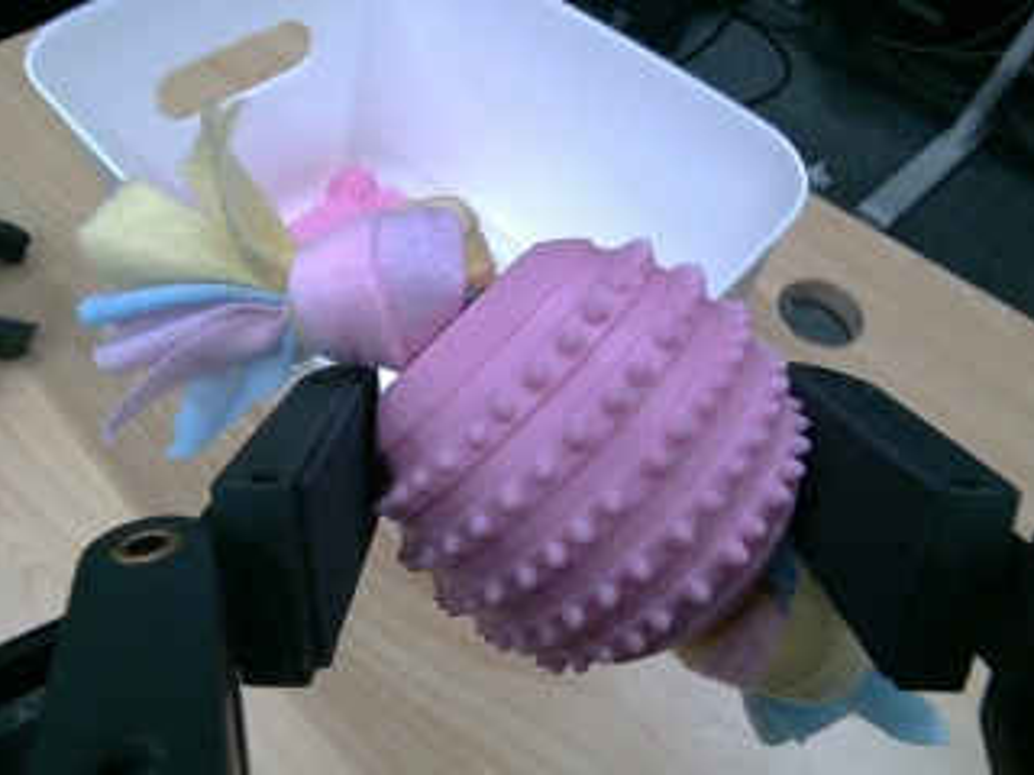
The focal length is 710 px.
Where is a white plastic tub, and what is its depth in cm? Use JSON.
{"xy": [495, 104], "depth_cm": 35.1}
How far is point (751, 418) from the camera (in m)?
0.082
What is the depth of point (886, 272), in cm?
42.3
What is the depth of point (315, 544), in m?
0.070
